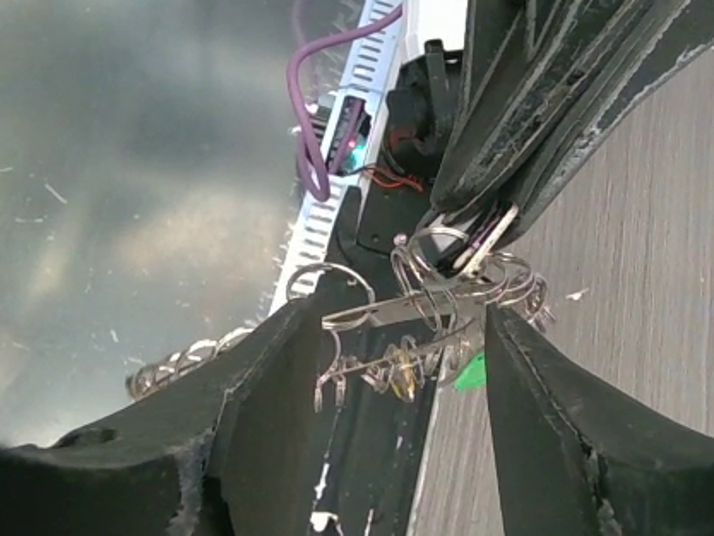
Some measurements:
Need depth of the spot at pixel x=261, y=2 from the camera. Answer in cm. A rough figure will do.
61 cm
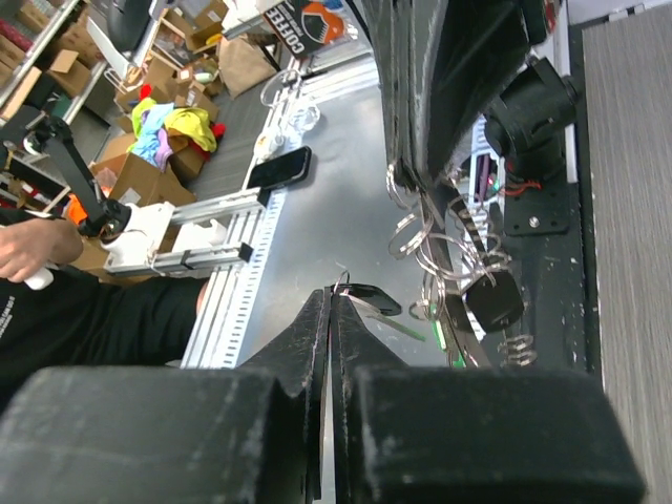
Need depth of the spot at pixel x=234, y=46 from the camera. Answer in cm. A rough figure will do.
263 cm
